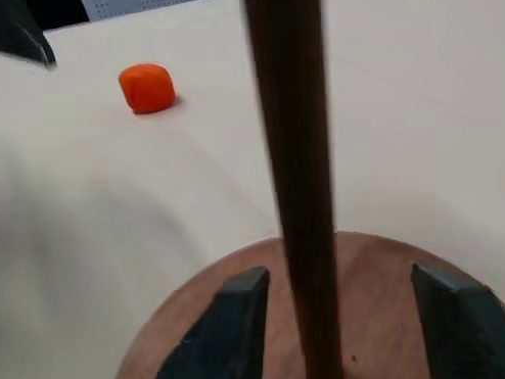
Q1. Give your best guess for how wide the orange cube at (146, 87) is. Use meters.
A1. Something like 0.041 meters.

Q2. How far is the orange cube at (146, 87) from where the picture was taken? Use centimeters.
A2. Depth: 32.1 centimeters.

